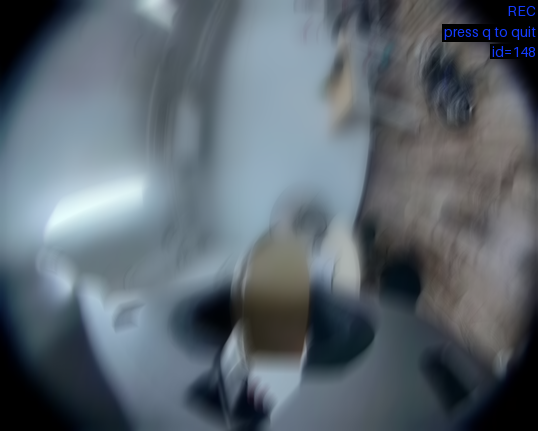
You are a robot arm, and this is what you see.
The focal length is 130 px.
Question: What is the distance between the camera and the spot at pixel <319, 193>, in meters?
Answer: About 1.96 m from the camera.

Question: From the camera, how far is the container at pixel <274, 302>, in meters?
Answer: The depth is 0.07 m.

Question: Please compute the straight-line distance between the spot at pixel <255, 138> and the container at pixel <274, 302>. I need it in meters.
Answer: approx 2.25 m

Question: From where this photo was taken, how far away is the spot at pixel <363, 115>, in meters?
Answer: Estimated at 1.36 m.

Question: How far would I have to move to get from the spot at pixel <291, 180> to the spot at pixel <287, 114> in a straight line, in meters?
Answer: Somewhere around 1.04 m.

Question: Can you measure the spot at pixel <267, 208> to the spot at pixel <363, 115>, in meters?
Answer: My estimate is 2.18 m.

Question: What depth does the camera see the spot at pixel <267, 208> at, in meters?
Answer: Looks like 2.23 m.

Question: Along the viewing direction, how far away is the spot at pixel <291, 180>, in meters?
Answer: About 1.98 m.

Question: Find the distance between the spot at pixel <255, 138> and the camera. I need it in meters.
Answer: 1.85 m, roughly.

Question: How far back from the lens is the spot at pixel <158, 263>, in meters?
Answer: It's 1.58 m away.

